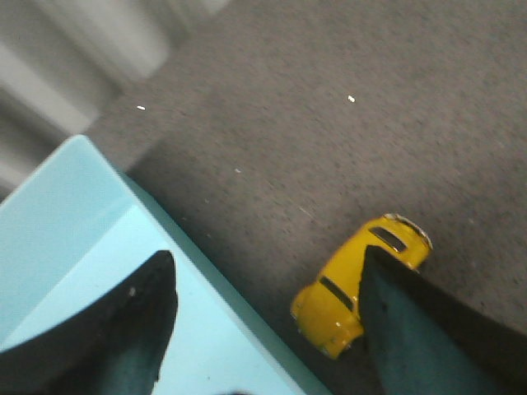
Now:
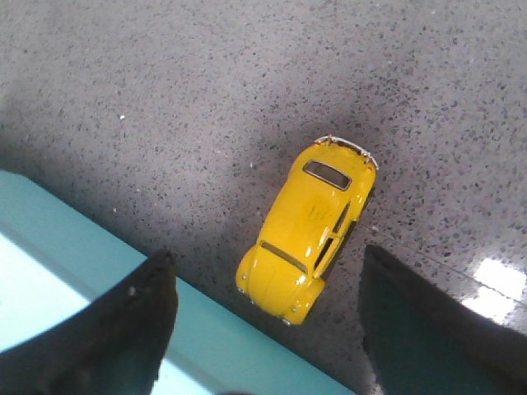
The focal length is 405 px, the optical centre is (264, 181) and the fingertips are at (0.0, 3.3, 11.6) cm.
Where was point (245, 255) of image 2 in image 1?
[304, 289]
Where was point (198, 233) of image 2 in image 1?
[269, 267]
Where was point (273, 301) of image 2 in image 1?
[318, 330]
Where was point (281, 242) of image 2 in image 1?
[338, 280]
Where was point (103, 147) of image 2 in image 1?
[216, 189]
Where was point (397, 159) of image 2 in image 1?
[450, 246]
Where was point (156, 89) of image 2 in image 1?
[269, 156]
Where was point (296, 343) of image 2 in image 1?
[327, 377]
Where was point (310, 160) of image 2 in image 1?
[377, 226]
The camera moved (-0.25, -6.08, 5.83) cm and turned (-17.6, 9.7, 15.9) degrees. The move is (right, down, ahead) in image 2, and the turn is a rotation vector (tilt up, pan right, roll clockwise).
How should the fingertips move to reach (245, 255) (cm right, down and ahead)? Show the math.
Same point in image 1: (304, 289)
Lens distortion: small
Without the rotation = (304, 289) rotated by (17.6, -9.7, -15.9) degrees = (246, 158)
Disparity in y = 158 - 255 = -97 px
Pixels from centre = 158 - 181 = -23 px
Depth = (focal length · move down - pixels from centre · move ahead) / disparity = (405 · (-6.08) - (-23) · 5.83) / (-97) = (-2462.4 - (-134.09)) / (-97) = -2328.31 / (-97) = 24.0 cm
Right of the camera = (x - centre x) · depth / focal length = (245 - 264) · 24.0 / 405 = -1.1 cm
Down from the camera = (y - centre y) · depth / focal length = (255 - 181) · 24.0 / 405 = 4.4 cm
From the fingertips = (right, down, depth) - fingertips = (-1.1, 4.4, 24.0) - (0.0, 3.3, 11.6) = (-1.1, 1.1, 12.4) cm
Between the fingers? no
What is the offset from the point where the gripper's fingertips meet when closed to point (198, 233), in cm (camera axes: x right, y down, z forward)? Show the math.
Same point in image 1: (269, 267)
Lens distortion: small
Without the rotation = (269, 267) rotated by (17.6, -9.7, -15.9) degrees = (207, 148)
Disparity in y = 148 - 233 = -85 px
Pixels from centre = 148 - 181 = -33 px
Depth = (focal length · move down - pixels from centre · move ahead) / disparity = (405 · (-6.08) - (-33) · 5.83) / (-85) = (-2462.4 - (-192.39)) / (-85) = -2270.01 / (-85) = 26.7 cm
Right of the camera = (x - centre x) · depth / focal length = (198 - 264) · 26.7 / 405 = -4.4 cm
Down from the camera = (y - centre y) · depth / focal length = (233 - 181) · 26.7 / 405 = 3.4 cm
From the fingertips = (right, down, depth) - fingertips = (-4.4, 3.4, 26.7) - (0.0, 3.3, 11.6) = (-4.4, 0.1, 15.1) cm
Between the fingers? no
